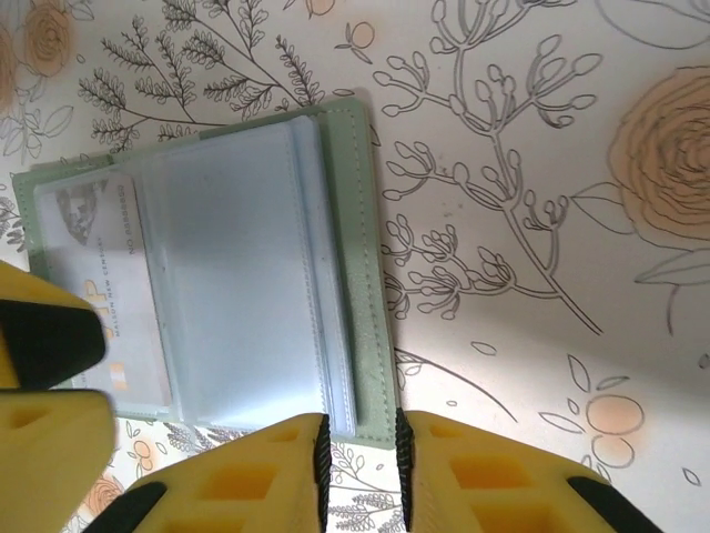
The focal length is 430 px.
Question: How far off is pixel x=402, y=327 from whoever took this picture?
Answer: around 12.8cm

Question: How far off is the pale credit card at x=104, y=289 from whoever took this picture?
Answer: around 16.6cm

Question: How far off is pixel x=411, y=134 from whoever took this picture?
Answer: around 11.9cm

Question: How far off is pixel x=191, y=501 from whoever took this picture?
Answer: around 5.8cm

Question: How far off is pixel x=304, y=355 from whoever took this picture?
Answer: around 13.6cm

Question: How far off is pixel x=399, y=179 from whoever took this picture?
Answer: around 12.2cm

